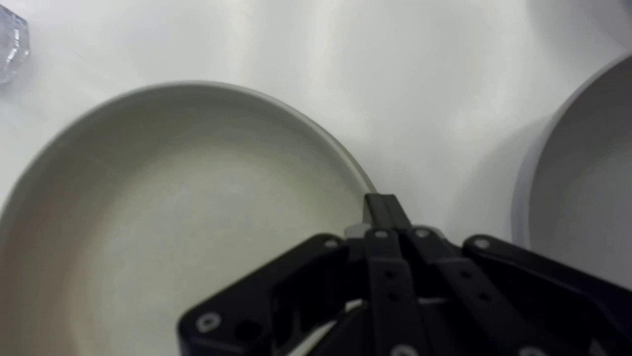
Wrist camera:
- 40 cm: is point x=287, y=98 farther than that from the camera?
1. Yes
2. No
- 2
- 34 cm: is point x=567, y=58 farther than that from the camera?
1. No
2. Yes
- 1
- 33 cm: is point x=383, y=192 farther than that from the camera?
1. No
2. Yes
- 1
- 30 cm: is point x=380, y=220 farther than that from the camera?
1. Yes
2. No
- 2
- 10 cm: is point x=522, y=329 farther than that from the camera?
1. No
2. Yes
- 1
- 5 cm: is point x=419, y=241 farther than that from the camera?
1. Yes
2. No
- 1
